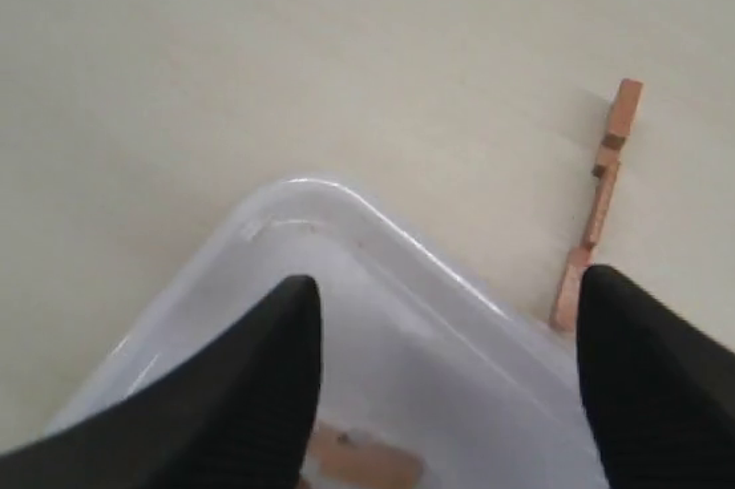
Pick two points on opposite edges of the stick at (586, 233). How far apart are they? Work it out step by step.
True size ~ 8.0 cm
Endpoints: (559, 331), (631, 80)
Size in the image = sqrt((631 - 559)**2 + (331 - 80)**2) = 261 px
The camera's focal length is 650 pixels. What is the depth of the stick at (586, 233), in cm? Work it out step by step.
Depth = focal length * true size / size in the image = 650 * 8.0 / 261 = 19.9 cm
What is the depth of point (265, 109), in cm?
22.8
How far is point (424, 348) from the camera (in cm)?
20.2
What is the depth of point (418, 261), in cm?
20.6
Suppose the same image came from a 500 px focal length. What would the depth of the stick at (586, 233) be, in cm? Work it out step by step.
Depth = focal length * true size / size in the image = 500 * 8.0 / 261 = 15.3 cm
